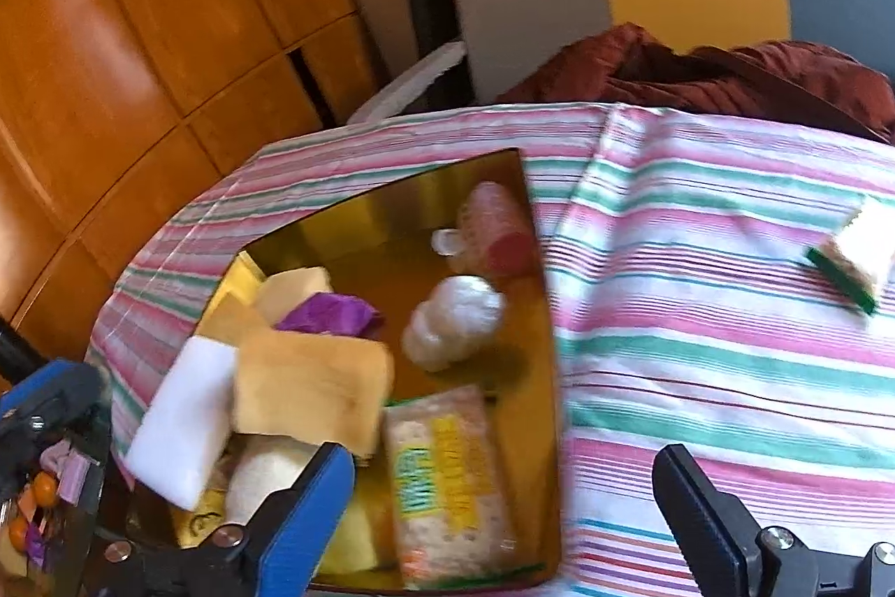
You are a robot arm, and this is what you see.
What's the biggest dimension of the white wrapped ball located at [452, 318], in cm? Round it. Write numbers in words.
=> Six centimetres
How far apart are the white wrapped ball located at [452, 318] and the cracker packet located at [448, 482] in real space, point to point, in cm? Round it. Write numbers in words.
=> Nine centimetres
How long would a straight line from the small green-and-white packet located at [861, 252] to the white foam block located at [183, 419] be, in cm? Round it. Write numbers in words.
=> Forty-one centimetres
